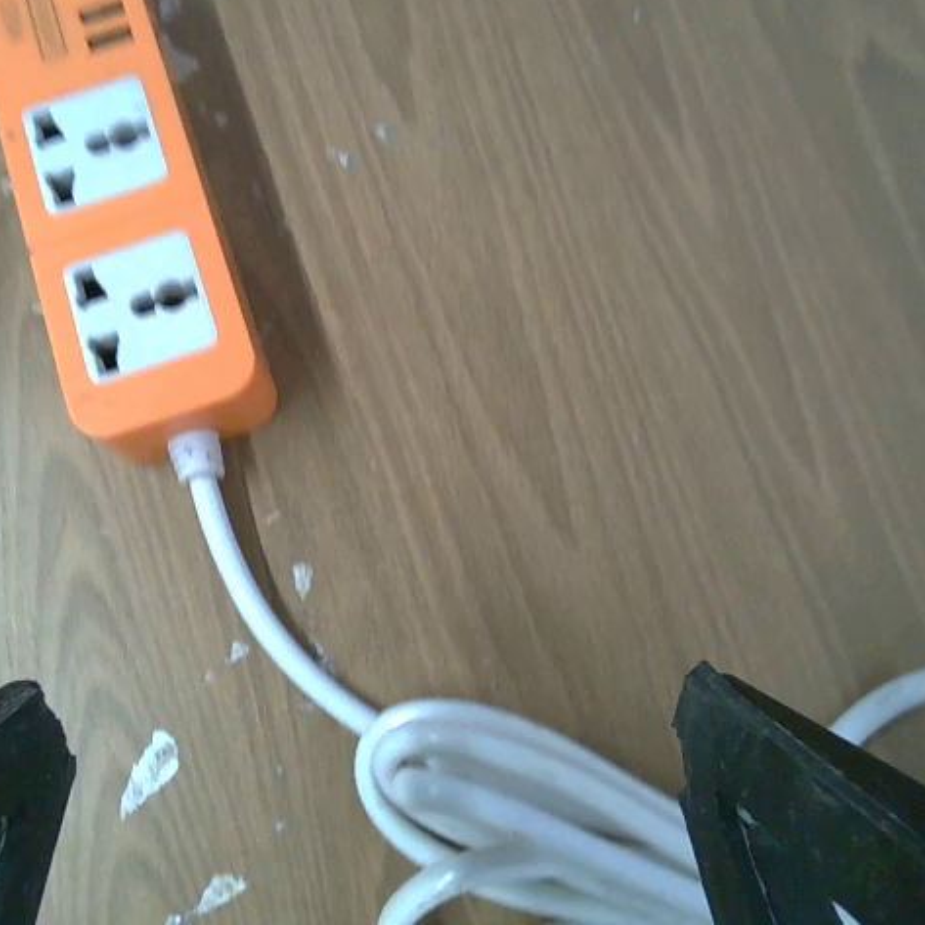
Q1. Still short of the coil seen at (523, 808) after the jaws advance 0.022 m straight ahead?
A1. yes

Q2. am i left of the coil seen at (523, 808)
A2. yes

